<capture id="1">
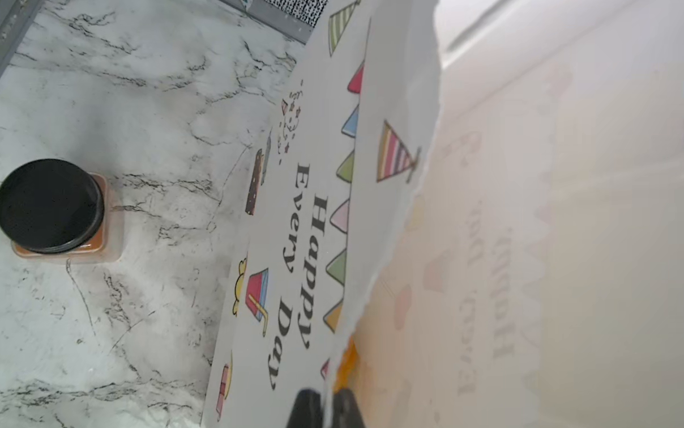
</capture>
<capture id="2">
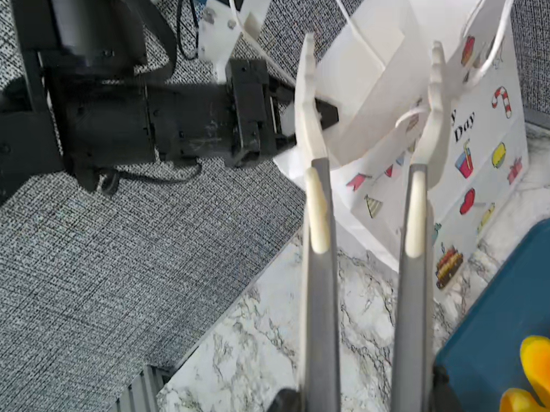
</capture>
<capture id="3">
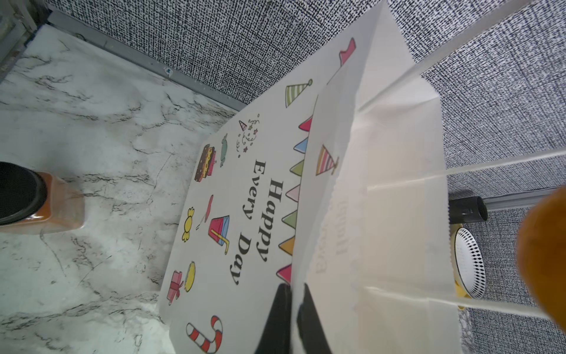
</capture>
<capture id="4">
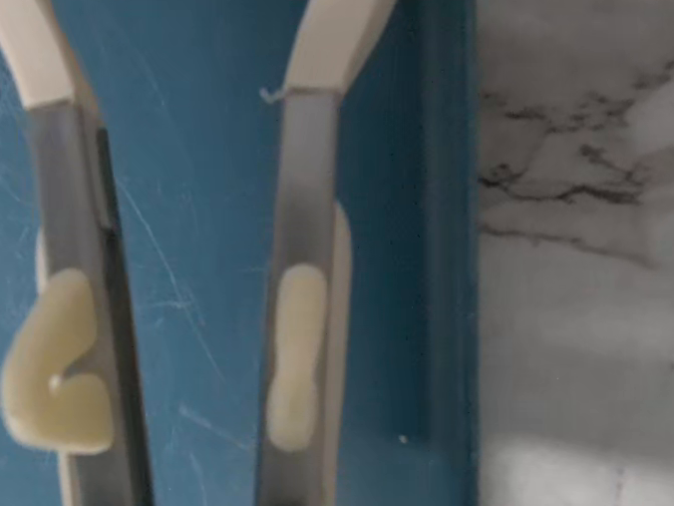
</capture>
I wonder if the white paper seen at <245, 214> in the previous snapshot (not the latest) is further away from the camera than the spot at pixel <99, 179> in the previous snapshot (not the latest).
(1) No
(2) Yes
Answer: 1
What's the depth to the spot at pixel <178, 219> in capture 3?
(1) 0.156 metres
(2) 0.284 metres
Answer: 2
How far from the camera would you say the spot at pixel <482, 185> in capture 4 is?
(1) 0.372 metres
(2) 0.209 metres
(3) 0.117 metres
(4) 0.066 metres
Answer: 3
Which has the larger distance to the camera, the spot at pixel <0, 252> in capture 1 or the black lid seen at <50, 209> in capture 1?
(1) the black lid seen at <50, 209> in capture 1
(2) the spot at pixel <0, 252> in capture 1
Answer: 2
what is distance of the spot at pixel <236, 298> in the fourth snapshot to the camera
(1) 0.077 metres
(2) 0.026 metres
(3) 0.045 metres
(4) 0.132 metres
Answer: 4
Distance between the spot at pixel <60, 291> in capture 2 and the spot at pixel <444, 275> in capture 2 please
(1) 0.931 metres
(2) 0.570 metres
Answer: 2
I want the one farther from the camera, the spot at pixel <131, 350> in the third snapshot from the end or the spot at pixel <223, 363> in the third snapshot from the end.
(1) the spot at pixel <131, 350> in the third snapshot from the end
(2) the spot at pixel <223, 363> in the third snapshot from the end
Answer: 1
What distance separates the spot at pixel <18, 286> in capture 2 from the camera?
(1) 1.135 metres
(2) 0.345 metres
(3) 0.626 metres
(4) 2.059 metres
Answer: 3
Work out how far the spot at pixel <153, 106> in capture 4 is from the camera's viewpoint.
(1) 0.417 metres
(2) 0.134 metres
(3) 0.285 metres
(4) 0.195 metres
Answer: 2
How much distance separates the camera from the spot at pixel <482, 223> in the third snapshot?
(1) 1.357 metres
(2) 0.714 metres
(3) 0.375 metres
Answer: 2
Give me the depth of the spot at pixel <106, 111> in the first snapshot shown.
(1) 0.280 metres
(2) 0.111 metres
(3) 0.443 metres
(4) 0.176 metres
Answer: 1
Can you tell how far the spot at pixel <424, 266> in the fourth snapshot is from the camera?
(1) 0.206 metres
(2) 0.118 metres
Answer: 2
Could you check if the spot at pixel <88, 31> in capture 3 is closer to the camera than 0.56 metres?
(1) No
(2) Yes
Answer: 2
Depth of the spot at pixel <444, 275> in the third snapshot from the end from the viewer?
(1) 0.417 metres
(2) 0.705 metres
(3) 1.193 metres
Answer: 1
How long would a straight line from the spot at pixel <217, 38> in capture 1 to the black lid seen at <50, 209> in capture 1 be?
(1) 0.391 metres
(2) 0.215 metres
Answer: 2
